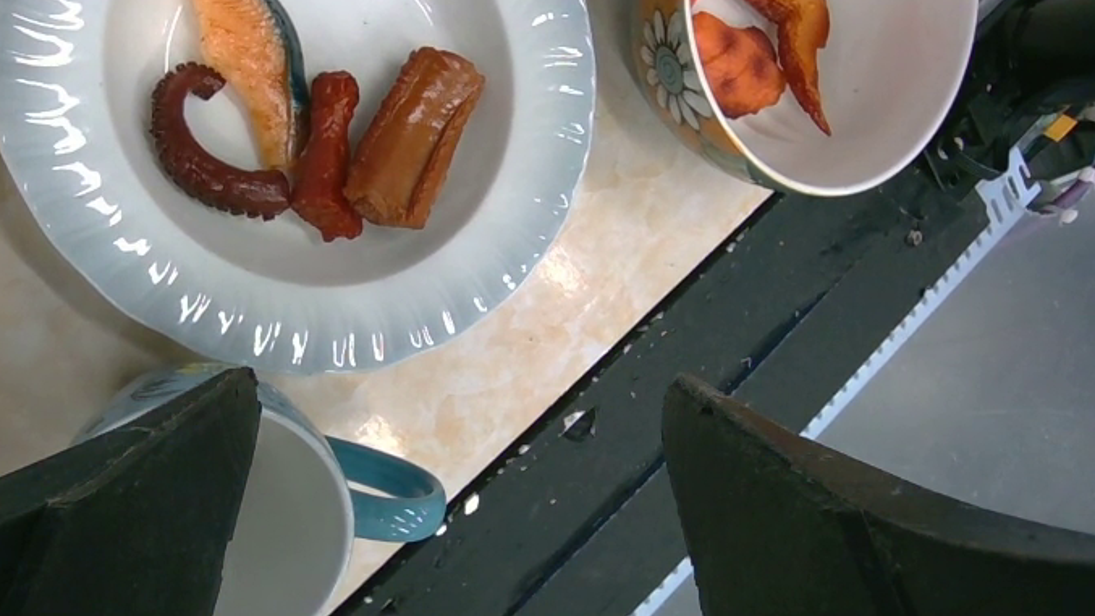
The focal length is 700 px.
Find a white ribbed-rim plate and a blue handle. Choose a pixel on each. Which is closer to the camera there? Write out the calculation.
White ribbed-rim plate: pixel (282, 303), depth: about 25.1 cm
Blue handle: pixel (400, 516), depth: about 21.9 cm
Depths: 21.9 < 25.1
Closer to the camera: blue handle
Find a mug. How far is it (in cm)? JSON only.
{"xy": [301, 519], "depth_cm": 20.2}
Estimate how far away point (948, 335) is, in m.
0.421
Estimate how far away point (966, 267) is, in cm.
41.8
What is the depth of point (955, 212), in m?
0.406
